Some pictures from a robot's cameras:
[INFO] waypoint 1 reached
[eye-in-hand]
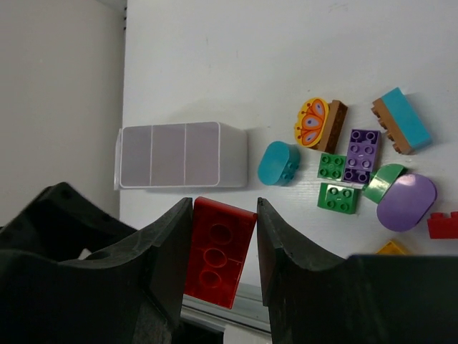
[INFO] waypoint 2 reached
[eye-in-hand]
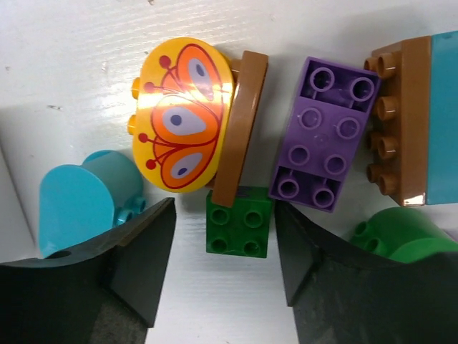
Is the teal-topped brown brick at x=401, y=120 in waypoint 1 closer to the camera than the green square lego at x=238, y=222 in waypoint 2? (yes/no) No
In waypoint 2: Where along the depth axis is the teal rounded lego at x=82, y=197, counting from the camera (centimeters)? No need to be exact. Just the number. 13
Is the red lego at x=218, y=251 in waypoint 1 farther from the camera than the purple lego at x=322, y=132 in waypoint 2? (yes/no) Yes
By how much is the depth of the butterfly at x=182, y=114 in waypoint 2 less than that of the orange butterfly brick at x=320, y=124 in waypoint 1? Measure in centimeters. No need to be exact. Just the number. 23
